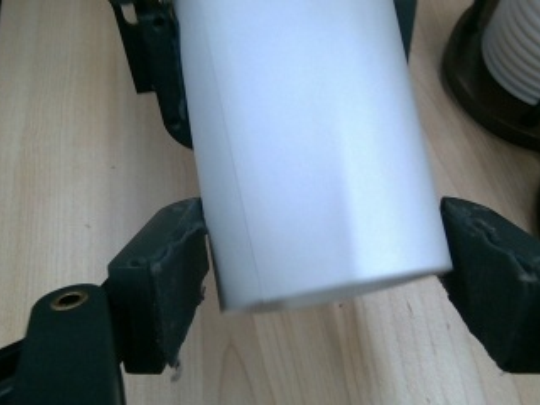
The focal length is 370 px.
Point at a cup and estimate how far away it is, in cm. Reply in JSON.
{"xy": [313, 152], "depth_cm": 7.3}
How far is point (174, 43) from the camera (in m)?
0.104
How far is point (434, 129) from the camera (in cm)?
19.5
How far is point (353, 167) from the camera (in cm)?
7.3
